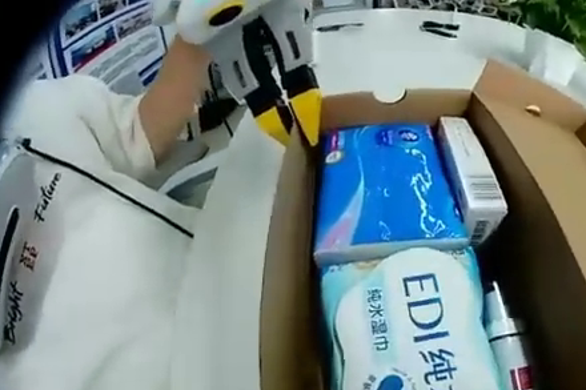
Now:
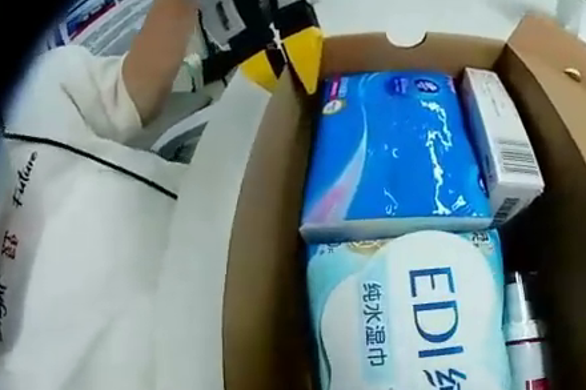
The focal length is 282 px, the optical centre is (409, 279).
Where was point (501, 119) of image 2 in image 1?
[470, 157]
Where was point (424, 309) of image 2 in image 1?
[416, 305]
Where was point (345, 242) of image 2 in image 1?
[351, 263]
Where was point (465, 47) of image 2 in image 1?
[438, 99]
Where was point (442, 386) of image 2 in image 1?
[435, 363]
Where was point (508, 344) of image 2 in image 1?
[491, 338]
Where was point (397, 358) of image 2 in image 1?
[397, 343]
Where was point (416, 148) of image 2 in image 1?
[403, 187]
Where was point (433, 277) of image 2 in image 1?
[421, 281]
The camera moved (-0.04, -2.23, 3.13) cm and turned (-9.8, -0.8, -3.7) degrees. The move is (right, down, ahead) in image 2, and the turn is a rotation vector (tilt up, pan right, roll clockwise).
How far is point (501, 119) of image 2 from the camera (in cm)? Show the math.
Match in image 1: (470, 157)
Lens distortion: too large to triangulate
Estimated depth ≈ 14.4 cm
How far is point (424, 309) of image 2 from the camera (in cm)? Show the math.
Match in image 1: (416, 305)
Lens distortion: small
Corrected for the turn = (416, 305) rotated by (9.8, 0.8, 3.7) degrees = (420, 257)
Disparity in y = 257 − 309 = -52 px
Pixels from centre = 257 − 279 = -22 px
Depth = (focal length × move down − pixels from centre × move ahead) / disparity = (282 × (-2.23) − (-22) × 3.13) / (-52) = (-628.86 − (-68.86)) / (-52) = -560 / (-52) = 10.8 cm
